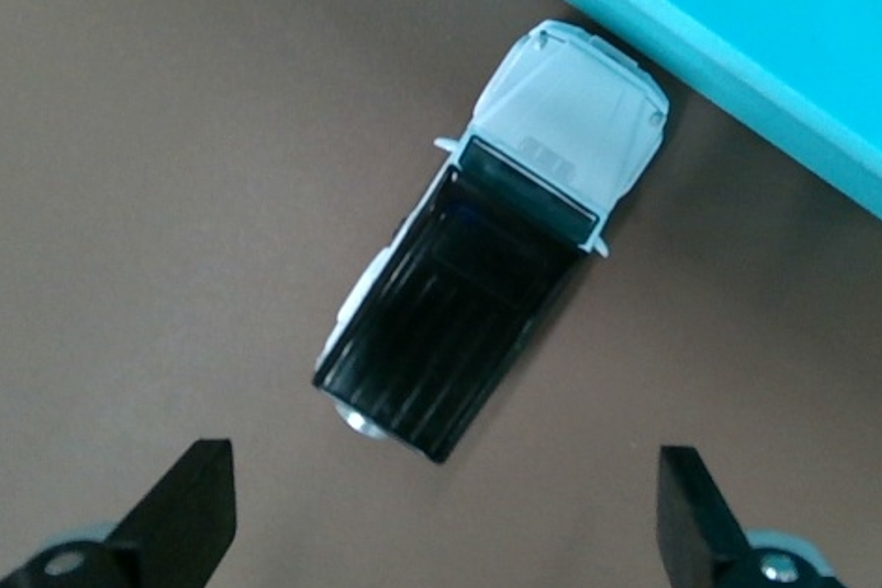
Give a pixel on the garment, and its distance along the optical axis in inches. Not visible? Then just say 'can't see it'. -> can't see it
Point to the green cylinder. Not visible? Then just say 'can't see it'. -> can't see it
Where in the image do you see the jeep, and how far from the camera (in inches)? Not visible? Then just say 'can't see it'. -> 492,247, 8 in
